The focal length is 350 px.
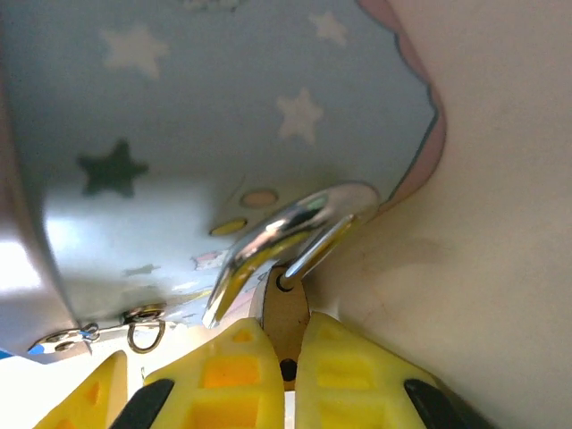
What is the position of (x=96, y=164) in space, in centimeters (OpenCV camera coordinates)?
(-2.4, -0.6, 4.5)

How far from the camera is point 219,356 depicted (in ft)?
0.24

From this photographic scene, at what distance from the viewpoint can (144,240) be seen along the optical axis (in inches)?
2.33

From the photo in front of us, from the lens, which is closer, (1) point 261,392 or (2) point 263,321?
(1) point 261,392

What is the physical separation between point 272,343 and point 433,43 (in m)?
0.07

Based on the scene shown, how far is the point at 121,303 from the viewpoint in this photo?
0.08 metres

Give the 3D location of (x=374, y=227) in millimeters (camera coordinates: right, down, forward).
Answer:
(19, 3, 75)

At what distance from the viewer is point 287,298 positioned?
0.09 metres

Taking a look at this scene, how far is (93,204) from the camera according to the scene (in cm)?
4.9

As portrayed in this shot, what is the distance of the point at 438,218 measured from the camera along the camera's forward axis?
0.06m

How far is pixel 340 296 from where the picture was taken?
89 mm

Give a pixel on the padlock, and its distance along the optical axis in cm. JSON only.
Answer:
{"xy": [286, 308], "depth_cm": 9.2}

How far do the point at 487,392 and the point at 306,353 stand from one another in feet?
0.11

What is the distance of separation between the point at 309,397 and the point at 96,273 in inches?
1.71

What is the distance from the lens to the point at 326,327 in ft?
0.28

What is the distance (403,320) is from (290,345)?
0.03 meters

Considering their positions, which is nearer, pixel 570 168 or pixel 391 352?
pixel 570 168

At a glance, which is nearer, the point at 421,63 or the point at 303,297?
the point at 421,63
